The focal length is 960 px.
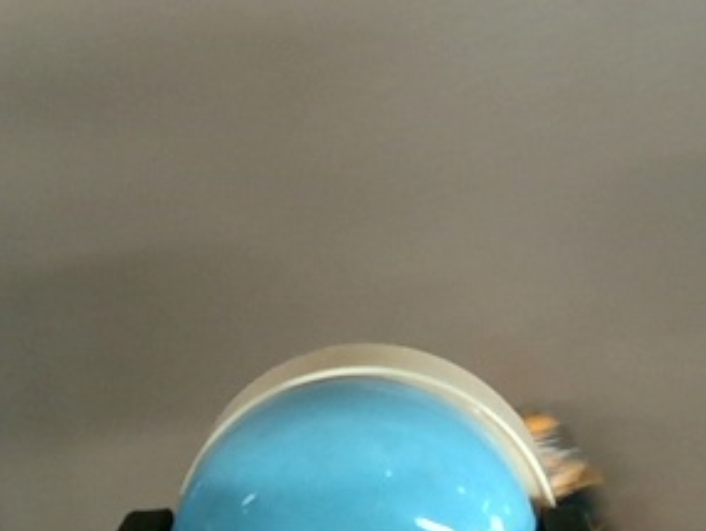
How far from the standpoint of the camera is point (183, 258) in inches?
13.06

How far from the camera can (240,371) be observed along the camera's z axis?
0.34 m

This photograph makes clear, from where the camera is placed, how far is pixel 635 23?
0.31 m

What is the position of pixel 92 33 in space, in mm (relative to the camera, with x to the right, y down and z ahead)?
(-84, -75, 310)

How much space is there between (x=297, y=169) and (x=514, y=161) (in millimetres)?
74

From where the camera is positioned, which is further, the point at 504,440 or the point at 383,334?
the point at 383,334

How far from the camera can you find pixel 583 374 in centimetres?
34.7

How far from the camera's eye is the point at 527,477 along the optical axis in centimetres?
14.6

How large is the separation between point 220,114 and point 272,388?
0.18 meters

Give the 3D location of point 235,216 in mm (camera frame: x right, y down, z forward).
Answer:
(-39, -17, 328)

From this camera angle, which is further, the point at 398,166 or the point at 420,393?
the point at 398,166

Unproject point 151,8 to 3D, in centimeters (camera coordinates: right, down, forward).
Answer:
(-6.5, -8.3, 30.7)

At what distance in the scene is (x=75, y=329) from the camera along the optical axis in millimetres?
339

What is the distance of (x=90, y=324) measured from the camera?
338 millimetres

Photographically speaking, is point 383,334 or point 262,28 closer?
point 262,28

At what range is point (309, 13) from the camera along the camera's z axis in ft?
1.01

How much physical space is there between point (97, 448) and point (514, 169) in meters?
0.18

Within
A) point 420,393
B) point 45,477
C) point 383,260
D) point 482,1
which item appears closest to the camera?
point 420,393

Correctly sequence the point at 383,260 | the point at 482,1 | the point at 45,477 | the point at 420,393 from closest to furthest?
1. the point at 420,393
2. the point at 482,1
3. the point at 383,260
4. the point at 45,477

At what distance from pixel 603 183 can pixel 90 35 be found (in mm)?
178

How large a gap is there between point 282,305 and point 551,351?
9.8 centimetres

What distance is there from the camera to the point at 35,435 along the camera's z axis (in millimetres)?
350

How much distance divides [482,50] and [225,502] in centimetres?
21.4
